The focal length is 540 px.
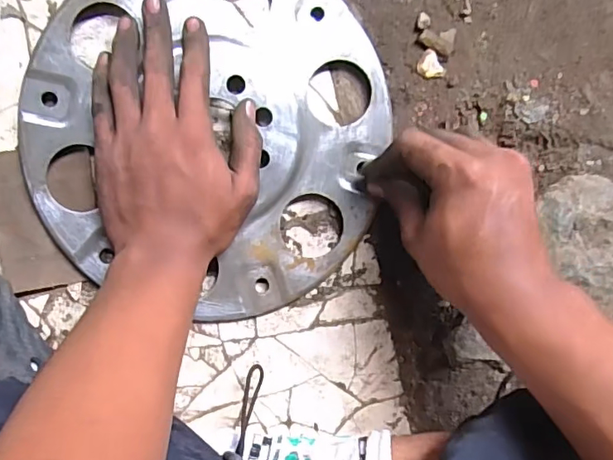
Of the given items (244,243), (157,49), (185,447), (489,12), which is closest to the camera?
(185,447)

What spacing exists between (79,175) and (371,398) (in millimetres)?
281

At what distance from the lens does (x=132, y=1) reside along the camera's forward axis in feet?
1.215

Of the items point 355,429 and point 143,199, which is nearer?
point 143,199

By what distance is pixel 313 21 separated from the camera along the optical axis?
1.321 feet

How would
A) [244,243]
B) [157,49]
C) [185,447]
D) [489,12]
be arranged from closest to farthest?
[185,447]
[157,49]
[244,243]
[489,12]

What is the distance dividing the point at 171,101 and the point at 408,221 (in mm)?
174

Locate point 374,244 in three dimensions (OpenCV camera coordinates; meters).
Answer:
(0.051, 0.012, 0.423)

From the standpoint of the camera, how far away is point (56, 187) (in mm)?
366

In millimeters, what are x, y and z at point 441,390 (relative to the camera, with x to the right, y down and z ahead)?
(104, 127, 427)

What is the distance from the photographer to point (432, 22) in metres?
0.431

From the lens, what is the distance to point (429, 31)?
429 mm

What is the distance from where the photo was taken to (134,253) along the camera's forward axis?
326mm

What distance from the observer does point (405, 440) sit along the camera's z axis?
35.9 centimetres

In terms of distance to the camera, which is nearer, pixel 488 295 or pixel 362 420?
pixel 488 295

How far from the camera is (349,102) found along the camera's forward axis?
0.416 m

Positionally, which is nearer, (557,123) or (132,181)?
(132,181)

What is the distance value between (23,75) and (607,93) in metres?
0.438

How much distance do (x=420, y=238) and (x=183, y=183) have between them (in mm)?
154

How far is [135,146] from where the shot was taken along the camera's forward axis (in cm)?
33.8

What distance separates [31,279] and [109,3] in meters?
0.201

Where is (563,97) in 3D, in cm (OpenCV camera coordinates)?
(19.7, -10.2, 45.3)

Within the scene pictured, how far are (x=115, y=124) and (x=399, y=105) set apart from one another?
213mm
